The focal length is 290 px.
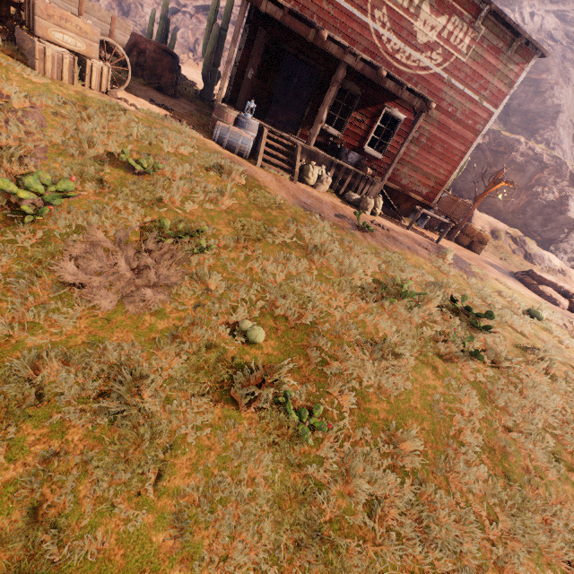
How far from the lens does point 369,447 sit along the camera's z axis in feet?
10.5

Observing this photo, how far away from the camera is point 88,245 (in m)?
3.55

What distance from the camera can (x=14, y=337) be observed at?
285cm

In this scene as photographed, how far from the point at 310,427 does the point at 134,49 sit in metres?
14.5

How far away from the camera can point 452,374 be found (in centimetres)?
448

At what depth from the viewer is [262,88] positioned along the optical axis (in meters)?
9.68

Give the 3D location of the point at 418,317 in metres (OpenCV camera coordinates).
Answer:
(2.29, 0.52, 5.01)

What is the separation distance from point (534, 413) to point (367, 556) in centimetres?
375

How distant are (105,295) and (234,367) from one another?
1.68m

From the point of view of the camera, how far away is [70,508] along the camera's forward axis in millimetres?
2082

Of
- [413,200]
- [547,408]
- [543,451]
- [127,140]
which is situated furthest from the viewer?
[413,200]

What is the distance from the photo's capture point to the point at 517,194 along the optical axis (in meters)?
23.5

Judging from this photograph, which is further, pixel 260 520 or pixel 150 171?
pixel 150 171

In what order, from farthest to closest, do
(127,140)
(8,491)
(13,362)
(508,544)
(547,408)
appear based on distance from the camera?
(127,140)
(547,408)
(508,544)
(13,362)
(8,491)

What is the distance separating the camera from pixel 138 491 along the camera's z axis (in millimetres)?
2336

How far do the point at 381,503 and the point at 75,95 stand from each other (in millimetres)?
8267

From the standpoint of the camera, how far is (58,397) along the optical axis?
8.51 feet

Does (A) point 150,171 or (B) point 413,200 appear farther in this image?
(B) point 413,200

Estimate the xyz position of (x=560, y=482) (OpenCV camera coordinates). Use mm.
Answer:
(3635, 2609, 3820)

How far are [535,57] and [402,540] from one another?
620 inches

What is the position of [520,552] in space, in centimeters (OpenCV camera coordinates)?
(243, 276, 299)

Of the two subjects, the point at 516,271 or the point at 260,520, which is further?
the point at 516,271

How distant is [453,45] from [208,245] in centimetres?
1197
